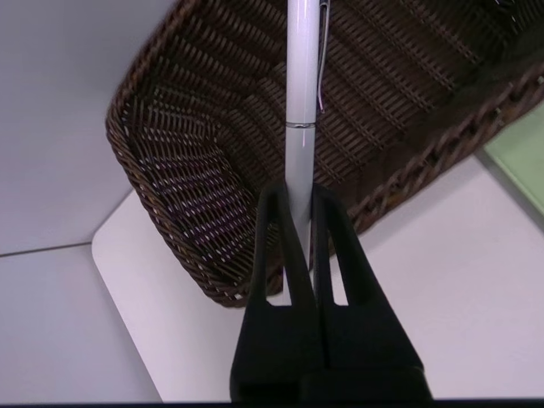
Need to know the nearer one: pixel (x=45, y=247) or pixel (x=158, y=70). pixel (x=158, y=70)
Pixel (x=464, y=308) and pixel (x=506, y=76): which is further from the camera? pixel (x=464, y=308)
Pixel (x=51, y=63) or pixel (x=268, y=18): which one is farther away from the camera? pixel (x=268, y=18)
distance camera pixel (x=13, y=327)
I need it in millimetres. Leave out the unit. 374
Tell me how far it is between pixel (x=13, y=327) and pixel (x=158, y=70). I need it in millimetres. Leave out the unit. 308
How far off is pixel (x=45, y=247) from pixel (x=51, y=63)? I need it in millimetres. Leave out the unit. 278
